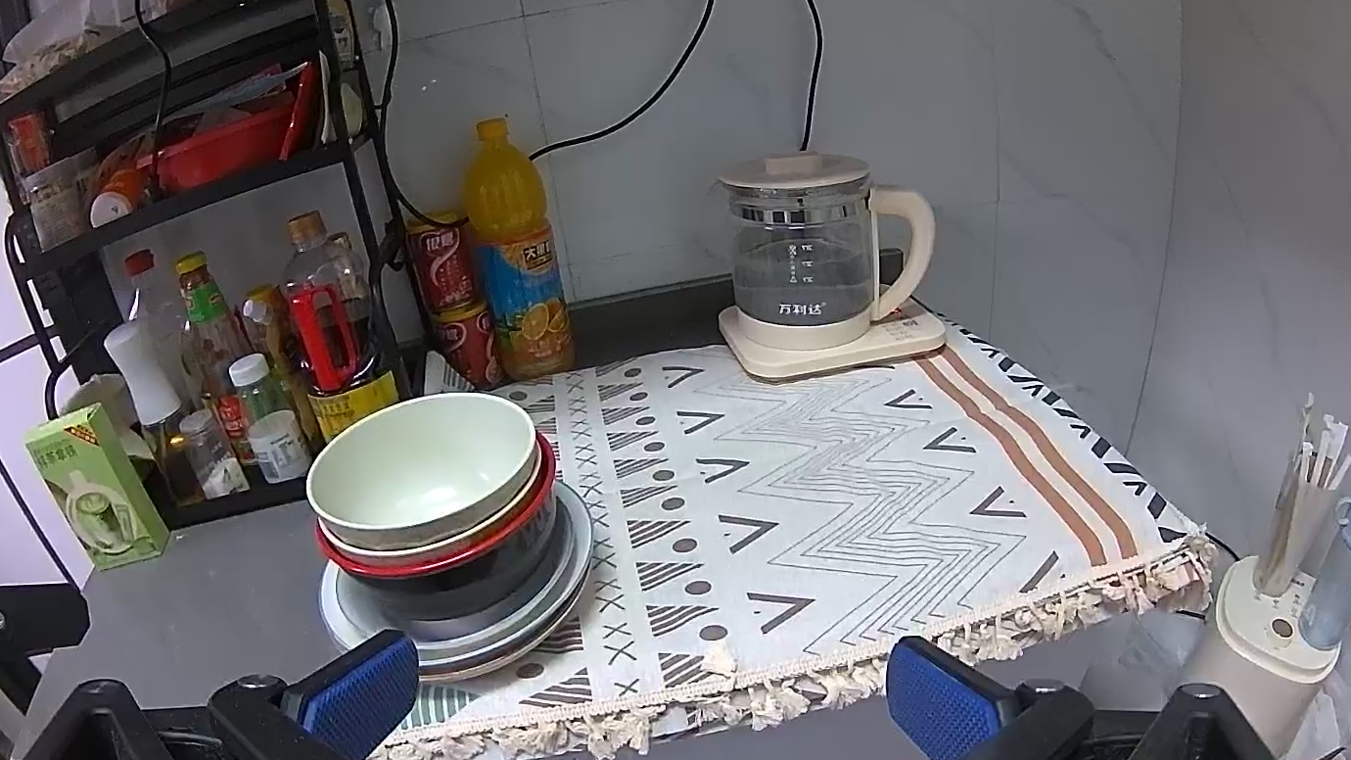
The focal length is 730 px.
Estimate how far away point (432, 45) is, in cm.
62.3
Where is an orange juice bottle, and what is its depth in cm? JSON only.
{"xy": [506, 199], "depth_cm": 65.2}
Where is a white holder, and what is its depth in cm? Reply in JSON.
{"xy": [1251, 649], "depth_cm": 59.4}
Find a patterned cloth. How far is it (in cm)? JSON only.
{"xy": [777, 530], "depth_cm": 51.9}
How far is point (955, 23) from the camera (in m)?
0.697
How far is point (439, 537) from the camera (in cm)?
38.3
